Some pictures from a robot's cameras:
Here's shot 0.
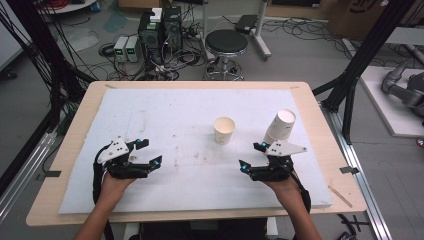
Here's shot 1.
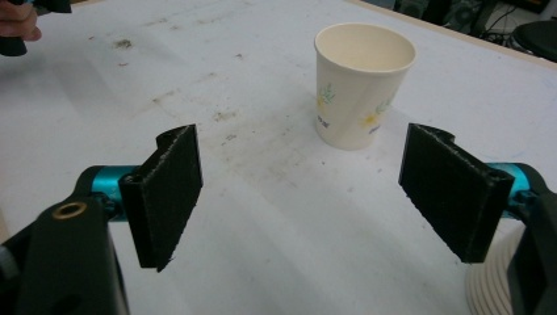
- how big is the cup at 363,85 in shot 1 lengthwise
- 9.5 centimeters
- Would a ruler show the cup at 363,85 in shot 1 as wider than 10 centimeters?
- no
